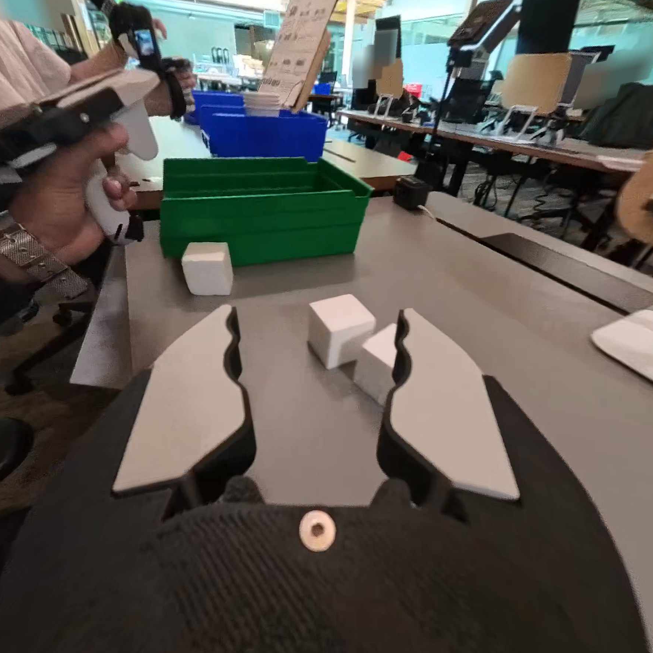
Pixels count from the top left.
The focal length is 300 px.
- Check whether pixel <394, 316> lies at a greater depth than pixel <10, 204>.
- Yes.
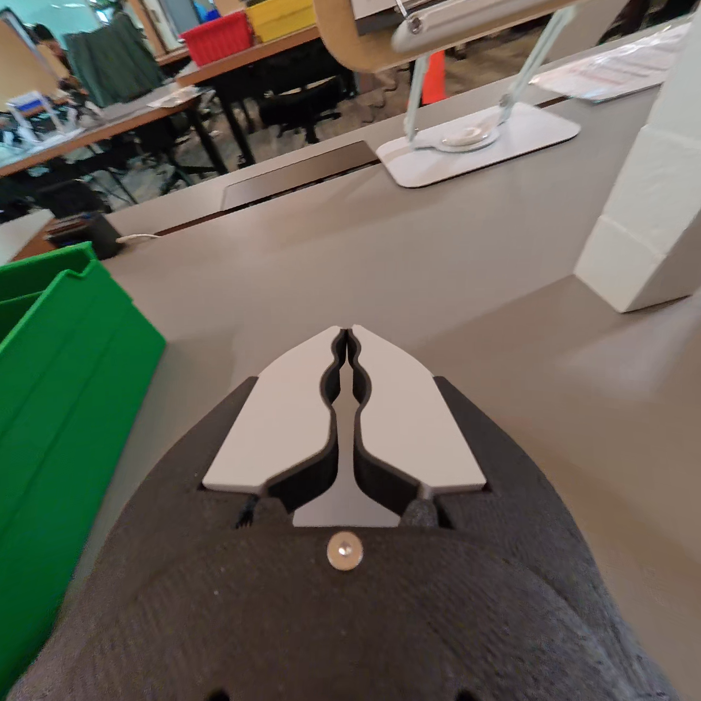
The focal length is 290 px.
- Check whether pixel <414, 579> lies at a greater depth than pixel <466, 305>.
- No.
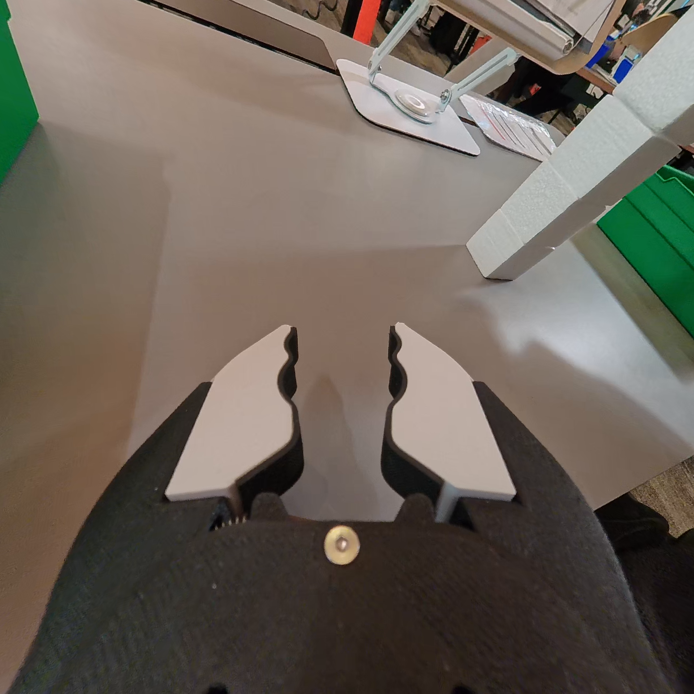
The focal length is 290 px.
- Check whether pixel <12, 577> lies at a greater depth than pixel <412, 460>.
- Yes.
